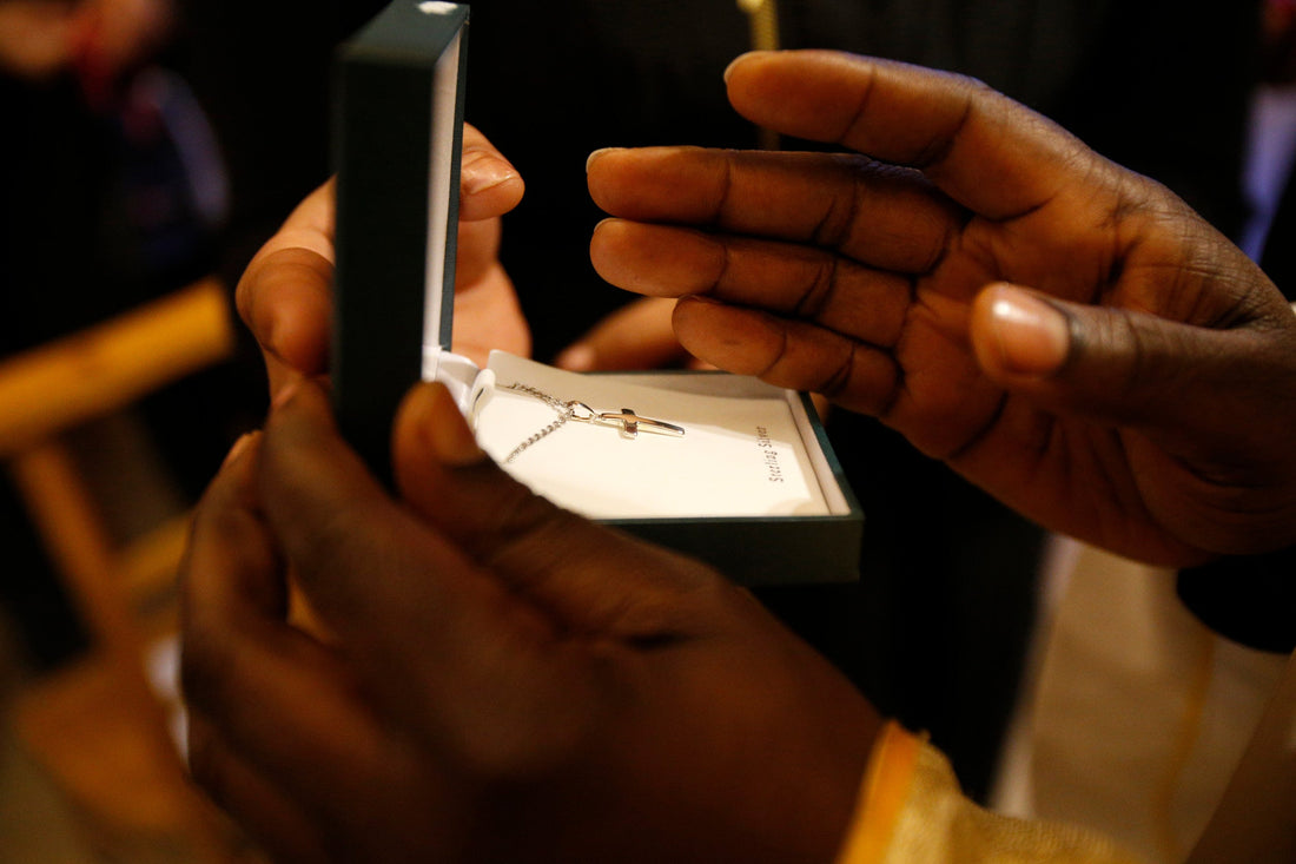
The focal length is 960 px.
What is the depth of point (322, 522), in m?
0.12
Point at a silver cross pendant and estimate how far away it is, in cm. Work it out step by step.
Pixel: (625, 421)
Opposite edges: (568, 404), (683, 434)
Apparent size = sqrt((683 - 568)^2 + (434 - 404)^2) = 119 px
Real size: about 2.4 cm
Depth = focal length * real size / apparent size = 960 * 2.4 / 119 = 19.4 cm
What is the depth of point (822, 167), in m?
0.19
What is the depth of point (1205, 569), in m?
0.20
